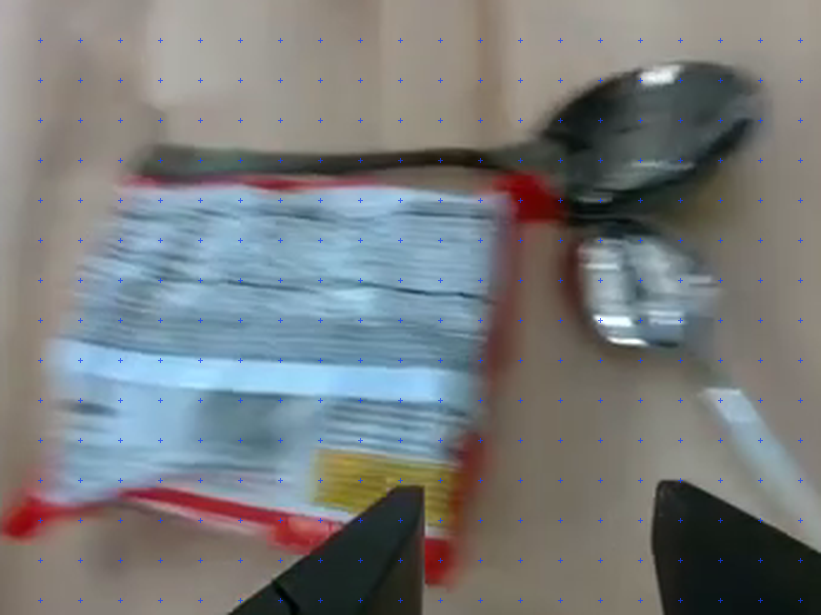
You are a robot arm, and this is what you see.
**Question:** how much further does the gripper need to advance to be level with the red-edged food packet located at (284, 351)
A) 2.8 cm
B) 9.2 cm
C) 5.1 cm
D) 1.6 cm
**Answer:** B

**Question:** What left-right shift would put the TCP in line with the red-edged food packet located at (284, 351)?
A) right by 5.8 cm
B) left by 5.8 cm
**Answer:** B

